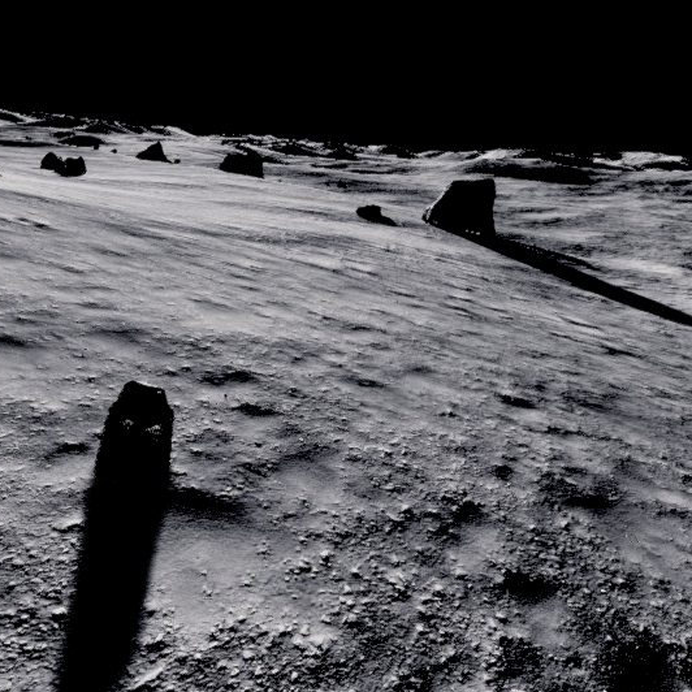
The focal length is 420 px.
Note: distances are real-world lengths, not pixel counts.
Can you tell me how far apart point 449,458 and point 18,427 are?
5.65m

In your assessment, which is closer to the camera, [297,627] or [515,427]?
[297,627]

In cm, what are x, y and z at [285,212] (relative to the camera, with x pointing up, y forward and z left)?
(1146, 3504, 512)

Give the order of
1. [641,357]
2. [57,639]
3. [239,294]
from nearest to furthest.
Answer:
[57,639]
[239,294]
[641,357]

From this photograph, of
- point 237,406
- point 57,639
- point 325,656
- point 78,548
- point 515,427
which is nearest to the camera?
point 57,639

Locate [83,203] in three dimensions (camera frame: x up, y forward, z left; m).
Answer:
(6.09, 17.65, 11.08)

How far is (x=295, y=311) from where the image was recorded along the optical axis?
10.7 metres

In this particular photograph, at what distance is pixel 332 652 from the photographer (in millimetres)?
3684

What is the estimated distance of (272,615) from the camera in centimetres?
382

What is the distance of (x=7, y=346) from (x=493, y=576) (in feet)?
23.6

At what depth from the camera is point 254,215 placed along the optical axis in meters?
28.9

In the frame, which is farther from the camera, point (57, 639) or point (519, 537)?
point (519, 537)

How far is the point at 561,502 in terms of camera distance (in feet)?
20.6

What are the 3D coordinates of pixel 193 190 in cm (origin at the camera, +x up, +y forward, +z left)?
(1679, 4422, 1634)

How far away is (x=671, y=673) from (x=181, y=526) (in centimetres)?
518

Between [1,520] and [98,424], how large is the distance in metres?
1.53

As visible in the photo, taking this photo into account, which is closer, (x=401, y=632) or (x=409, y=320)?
(x=401, y=632)

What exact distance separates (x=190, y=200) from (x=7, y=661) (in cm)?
3524

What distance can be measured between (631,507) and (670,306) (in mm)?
29514

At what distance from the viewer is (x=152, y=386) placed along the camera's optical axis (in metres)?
5.26

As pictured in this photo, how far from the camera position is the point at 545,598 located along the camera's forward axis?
15.5ft

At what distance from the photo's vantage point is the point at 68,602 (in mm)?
3484

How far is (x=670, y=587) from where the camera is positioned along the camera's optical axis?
5.32 metres
